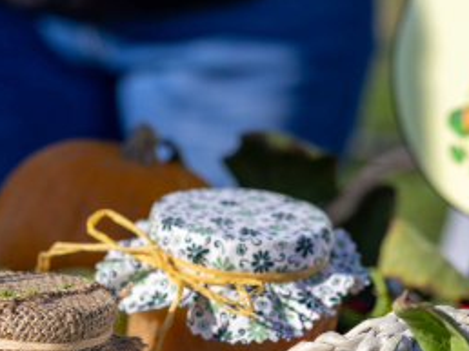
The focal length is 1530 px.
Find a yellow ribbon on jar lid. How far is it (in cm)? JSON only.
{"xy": [179, 275], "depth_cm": 75.9}
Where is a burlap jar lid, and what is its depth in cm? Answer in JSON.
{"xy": [42, 326], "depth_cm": 67.3}
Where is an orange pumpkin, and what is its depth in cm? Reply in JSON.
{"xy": [75, 197], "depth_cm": 89.1}
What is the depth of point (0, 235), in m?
0.90
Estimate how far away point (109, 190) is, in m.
0.89
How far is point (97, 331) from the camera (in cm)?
69.3
